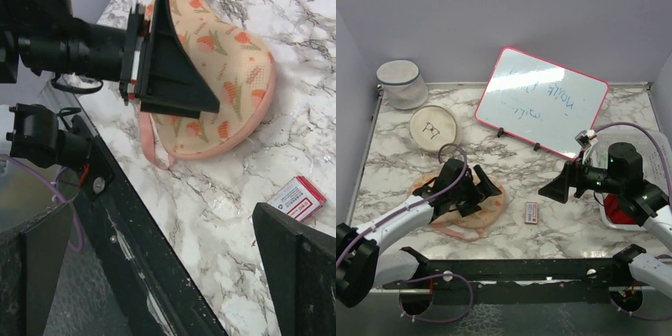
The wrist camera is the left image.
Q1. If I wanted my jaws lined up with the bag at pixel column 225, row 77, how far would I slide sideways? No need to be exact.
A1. For the bag at pixel column 225, row 77: 7 cm right.

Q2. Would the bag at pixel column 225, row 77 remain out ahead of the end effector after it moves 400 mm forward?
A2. no

